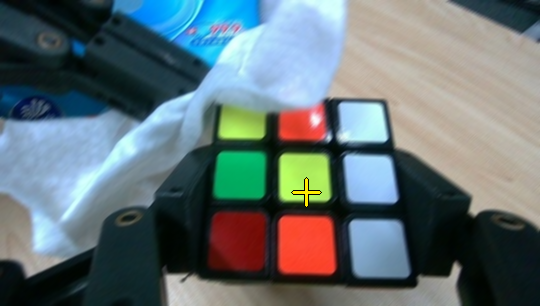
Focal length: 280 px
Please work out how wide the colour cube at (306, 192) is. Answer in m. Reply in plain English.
To fit around the colour cube at (306, 192), the fingers should spread 0.049m.

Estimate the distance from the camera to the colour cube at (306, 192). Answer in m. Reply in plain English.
The distance between the lens and the colour cube at (306, 192) is 0.072m.

